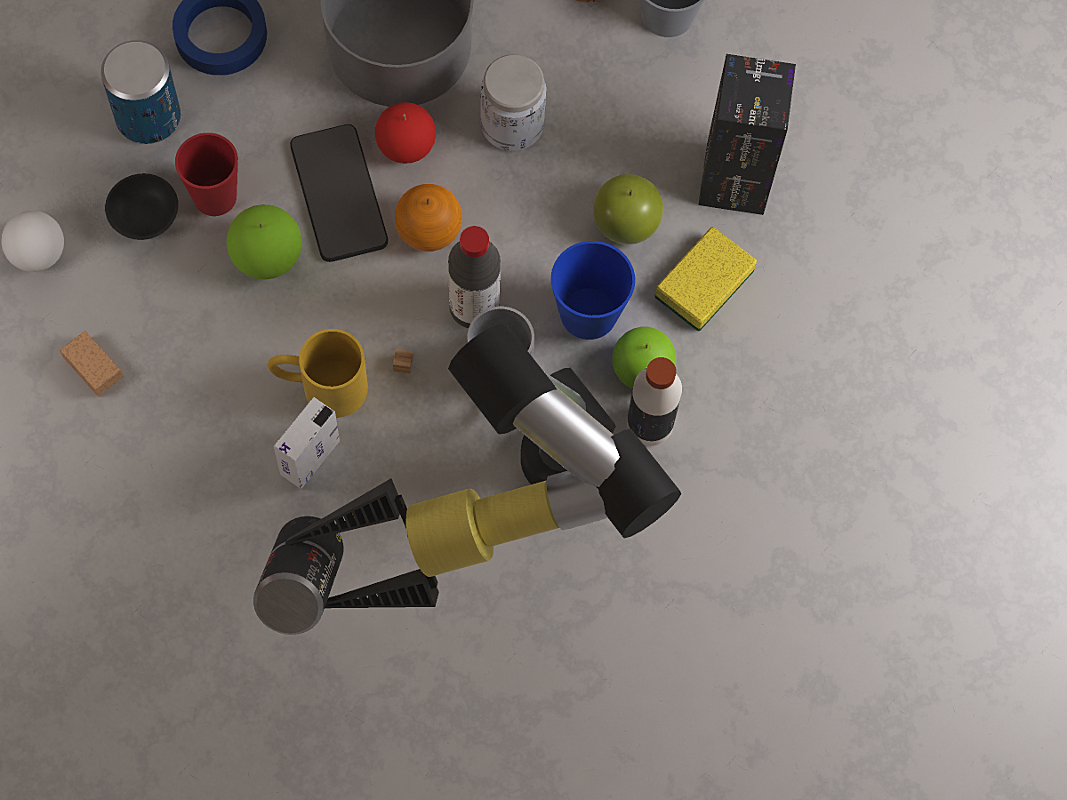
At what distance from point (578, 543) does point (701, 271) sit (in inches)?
13.16

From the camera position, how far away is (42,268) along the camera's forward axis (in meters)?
2.385

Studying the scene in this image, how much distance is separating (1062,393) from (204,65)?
1026 millimetres

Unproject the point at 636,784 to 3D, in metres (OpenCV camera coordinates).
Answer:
(0.104, 0.390, 2.231)

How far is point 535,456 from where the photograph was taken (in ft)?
7.607

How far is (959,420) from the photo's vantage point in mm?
2384

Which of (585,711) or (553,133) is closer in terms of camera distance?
(585,711)

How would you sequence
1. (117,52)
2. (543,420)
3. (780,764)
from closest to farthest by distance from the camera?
(543,420), (780,764), (117,52)

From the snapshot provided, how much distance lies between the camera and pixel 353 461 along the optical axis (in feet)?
7.703

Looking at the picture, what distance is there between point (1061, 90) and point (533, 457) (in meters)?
0.769

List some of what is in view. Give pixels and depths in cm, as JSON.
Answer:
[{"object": "jar", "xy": [513, 102], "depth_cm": 239.3}]

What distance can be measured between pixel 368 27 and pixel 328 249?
28.7cm

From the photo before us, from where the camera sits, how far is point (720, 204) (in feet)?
8.067

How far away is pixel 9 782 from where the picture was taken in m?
2.215

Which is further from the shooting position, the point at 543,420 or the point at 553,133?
the point at 553,133

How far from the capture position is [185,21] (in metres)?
2.508

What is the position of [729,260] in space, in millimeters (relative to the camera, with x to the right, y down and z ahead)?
(215, -154, 2415)

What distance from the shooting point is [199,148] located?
2.404 meters
